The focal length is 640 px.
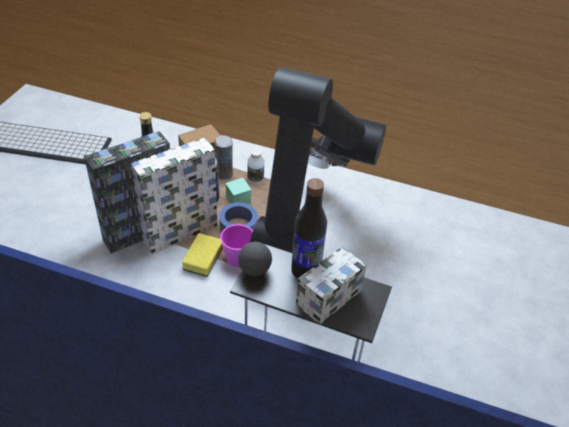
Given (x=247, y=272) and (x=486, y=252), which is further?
(x=486, y=252)

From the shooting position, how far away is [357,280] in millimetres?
1195

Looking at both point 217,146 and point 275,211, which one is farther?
point 217,146

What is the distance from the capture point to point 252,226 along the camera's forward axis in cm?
172.9

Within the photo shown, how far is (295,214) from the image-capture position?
1506mm

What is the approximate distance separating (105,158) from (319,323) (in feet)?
2.234

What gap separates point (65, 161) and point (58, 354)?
0.653 m

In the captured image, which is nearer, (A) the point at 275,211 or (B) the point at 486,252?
(A) the point at 275,211

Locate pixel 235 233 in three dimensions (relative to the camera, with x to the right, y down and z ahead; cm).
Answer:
(-13.1, 5.4, 168.9)

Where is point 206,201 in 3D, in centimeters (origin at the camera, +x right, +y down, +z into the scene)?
(-20.6, -3.1, 168.8)

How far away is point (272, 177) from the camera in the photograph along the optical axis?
4.824 ft

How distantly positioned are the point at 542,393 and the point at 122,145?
1144 millimetres

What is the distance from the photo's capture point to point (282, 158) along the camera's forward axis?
142.7cm

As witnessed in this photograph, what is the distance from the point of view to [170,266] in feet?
5.486

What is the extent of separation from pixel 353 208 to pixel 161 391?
74.9cm

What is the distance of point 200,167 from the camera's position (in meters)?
1.596

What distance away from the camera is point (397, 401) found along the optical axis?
3.848ft
